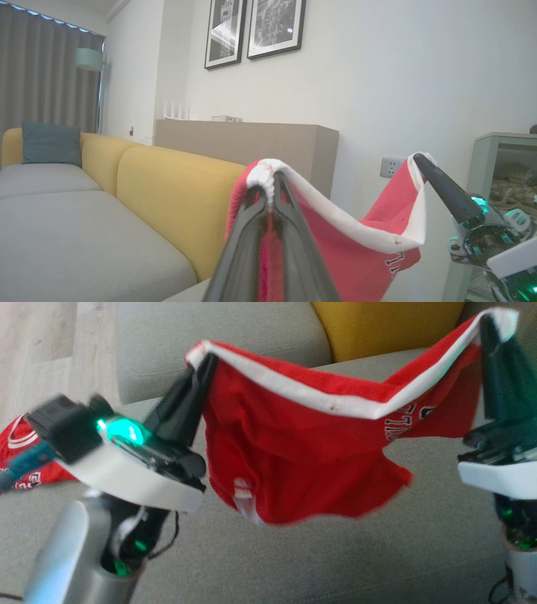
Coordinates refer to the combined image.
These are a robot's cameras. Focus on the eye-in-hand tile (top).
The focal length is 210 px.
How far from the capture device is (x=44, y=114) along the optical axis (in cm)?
255.7

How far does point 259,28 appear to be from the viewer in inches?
55.19

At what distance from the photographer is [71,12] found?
8.533 ft

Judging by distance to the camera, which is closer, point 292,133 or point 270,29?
point 292,133

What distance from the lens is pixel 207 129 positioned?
1303mm

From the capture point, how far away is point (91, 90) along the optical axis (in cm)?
294.1

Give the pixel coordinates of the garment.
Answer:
(357, 256)

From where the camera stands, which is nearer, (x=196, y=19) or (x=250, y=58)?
(x=250, y=58)

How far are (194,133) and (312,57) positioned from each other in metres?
0.885

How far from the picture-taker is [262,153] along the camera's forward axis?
1018 mm

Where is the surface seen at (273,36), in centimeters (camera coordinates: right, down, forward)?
(3.4, -80.6, 132.4)

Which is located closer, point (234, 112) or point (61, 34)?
point (234, 112)

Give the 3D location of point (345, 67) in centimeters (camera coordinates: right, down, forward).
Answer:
(39.6, -48.1, 105.2)

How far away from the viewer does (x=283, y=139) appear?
3.090 ft

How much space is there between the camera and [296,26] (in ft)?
3.985

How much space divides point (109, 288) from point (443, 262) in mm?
1154

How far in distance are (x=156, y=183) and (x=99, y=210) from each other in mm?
327

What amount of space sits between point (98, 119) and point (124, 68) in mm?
1133
